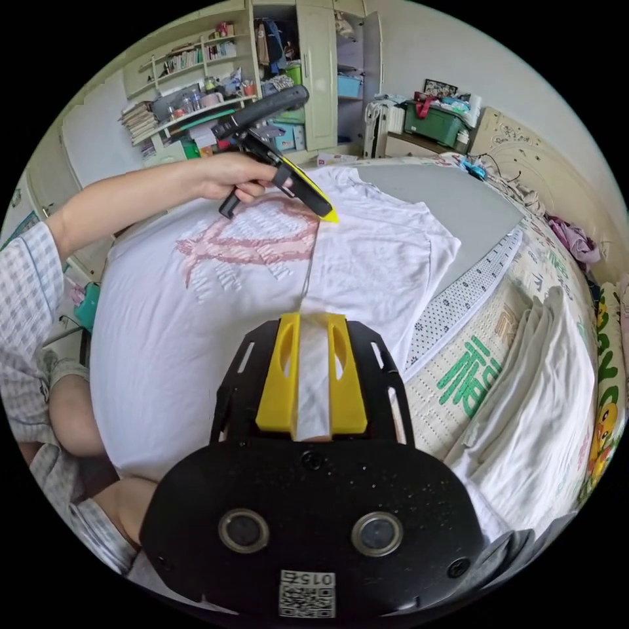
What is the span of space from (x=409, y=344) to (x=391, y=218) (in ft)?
0.950

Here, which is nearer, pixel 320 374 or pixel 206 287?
pixel 320 374

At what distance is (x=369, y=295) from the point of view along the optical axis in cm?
25.4

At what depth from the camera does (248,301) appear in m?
0.239

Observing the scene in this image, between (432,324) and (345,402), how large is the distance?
0.768 ft

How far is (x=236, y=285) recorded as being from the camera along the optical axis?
0.255 m

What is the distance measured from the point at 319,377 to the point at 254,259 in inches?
8.23

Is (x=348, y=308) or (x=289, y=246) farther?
(x=289, y=246)

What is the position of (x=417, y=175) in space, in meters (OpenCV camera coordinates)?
(0.394, -0.559, 0.531)

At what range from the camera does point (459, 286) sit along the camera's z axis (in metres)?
0.270

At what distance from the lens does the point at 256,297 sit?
0.240 meters

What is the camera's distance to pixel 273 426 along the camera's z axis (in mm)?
58

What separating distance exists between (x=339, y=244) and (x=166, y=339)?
1.043 feet

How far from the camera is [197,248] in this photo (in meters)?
0.312

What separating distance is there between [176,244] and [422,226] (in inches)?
21.91

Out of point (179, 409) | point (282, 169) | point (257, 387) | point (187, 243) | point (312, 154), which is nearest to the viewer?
point (257, 387)

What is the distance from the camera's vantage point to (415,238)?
316 mm

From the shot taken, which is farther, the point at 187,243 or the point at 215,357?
the point at 187,243

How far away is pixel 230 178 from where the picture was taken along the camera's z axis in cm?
20.6

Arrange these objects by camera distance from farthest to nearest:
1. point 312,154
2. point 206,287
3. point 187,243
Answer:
point 312,154 > point 187,243 > point 206,287

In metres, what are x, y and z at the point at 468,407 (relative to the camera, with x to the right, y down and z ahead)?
(0.207, 0.121, 0.182)

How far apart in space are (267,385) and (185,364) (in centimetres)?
20.0

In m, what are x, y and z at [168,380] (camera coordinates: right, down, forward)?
(-0.194, 0.081, 0.188)
